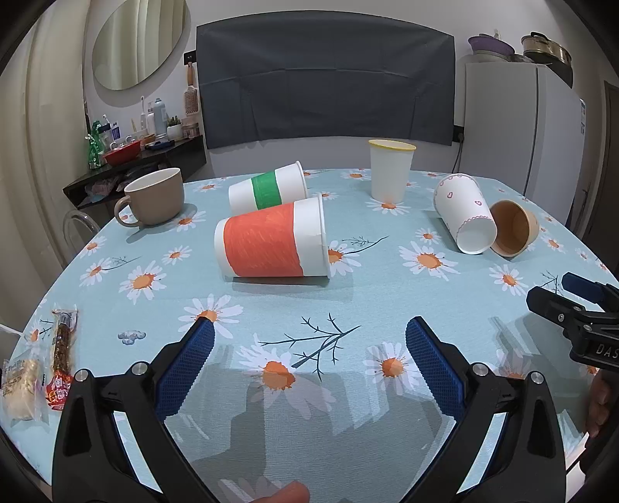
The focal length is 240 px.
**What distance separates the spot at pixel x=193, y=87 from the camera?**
738 mm

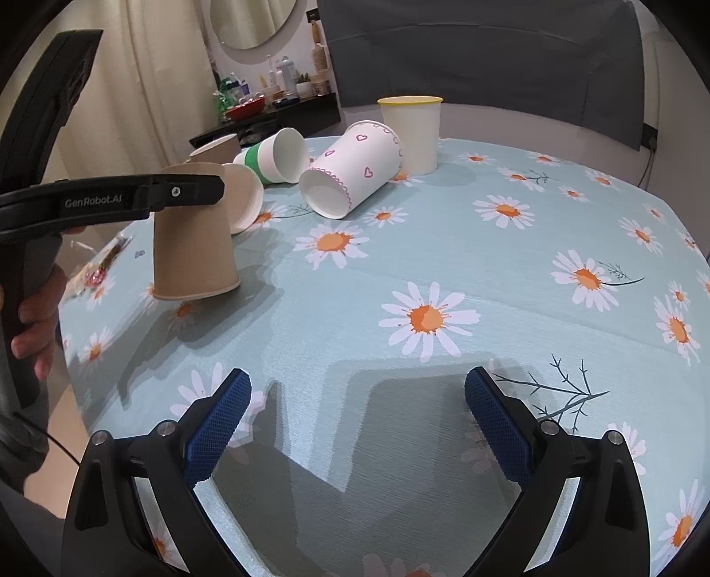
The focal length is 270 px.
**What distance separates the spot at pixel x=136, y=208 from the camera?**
80 mm

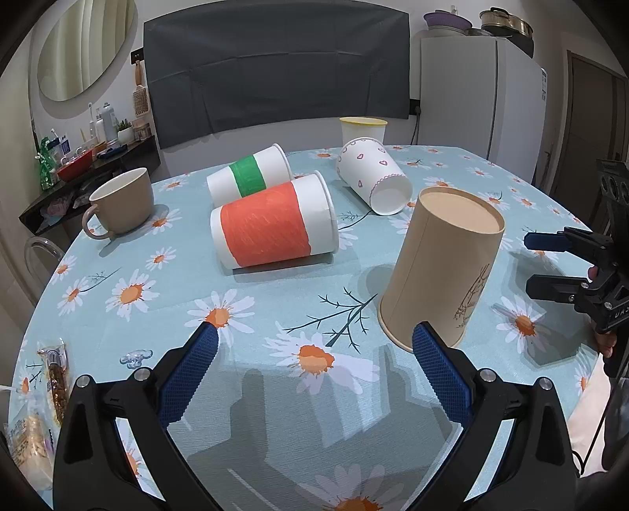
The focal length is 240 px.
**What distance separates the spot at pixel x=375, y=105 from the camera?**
933 mm

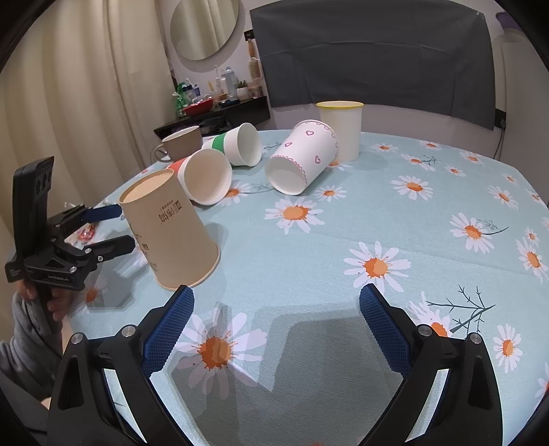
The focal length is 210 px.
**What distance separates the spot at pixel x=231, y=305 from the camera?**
147 mm

